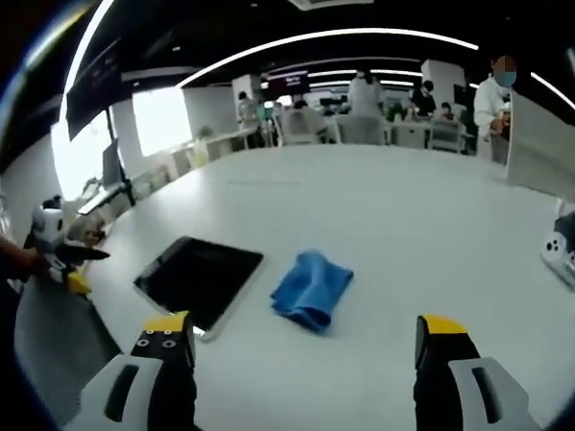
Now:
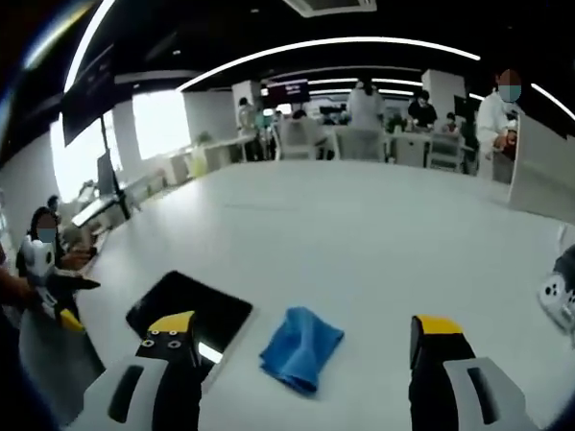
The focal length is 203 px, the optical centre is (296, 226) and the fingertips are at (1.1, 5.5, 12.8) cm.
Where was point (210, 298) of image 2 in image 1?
[221, 254]
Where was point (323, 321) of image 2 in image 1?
[332, 262]
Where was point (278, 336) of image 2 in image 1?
[288, 278]
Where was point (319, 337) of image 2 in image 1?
[329, 275]
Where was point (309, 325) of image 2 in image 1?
[320, 263]
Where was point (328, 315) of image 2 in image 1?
[337, 259]
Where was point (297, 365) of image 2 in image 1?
[310, 297]
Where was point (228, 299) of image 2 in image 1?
[240, 253]
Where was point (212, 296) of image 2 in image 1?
[224, 252]
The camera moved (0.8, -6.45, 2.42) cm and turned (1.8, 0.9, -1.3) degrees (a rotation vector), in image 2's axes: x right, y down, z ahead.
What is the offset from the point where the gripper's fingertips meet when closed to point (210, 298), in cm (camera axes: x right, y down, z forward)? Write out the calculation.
In image 1: (221, 254)
Lens distortion: too large to triangulate
Depth ≈ 29.8 cm
Right of the camera ≈ -14.0 cm
Down from the camera ≈ 11.8 cm
Offset = (right, down, depth) - fingertips = (-14.0, 11.8, 29.8) - (1.1, 5.5, 12.8) = (-15.1, 6.3, 17.0) cm
Is that point where the fingertips would close? no
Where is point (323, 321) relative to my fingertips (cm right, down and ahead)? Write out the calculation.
In image 1: (332, 262)
Lens distortion: too large to triangulate
Depth ≈ 24.1 cm
Right of the camera ≈ 3.5 cm
Down from the camera ≈ 12.3 cm
Offset = (right, down, depth) - fingertips = (3.5, 12.3, 24.1) - (1.1, 5.5, 12.8) = (2.4, 6.8, 11.3) cm
Is that point where the fingertips would close? no
